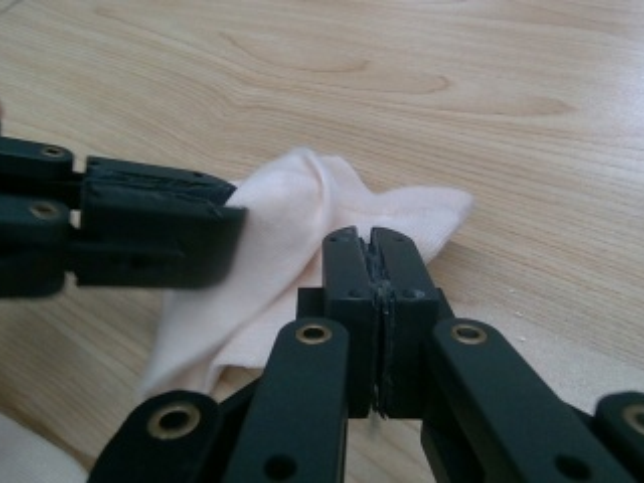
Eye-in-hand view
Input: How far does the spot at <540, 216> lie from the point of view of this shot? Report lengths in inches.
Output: Approximately 5.9 inches.
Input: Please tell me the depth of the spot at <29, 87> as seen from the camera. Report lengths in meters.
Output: Approximately 0.268 meters.
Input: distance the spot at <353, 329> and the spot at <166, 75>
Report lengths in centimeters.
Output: Approximately 21.8 centimeters.
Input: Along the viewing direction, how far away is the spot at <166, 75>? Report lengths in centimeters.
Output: Approximately 24.3 centimeters.
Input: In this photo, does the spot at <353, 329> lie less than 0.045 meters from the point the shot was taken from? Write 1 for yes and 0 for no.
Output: 0
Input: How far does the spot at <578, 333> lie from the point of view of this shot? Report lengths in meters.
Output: Approximately 0.126 meters.
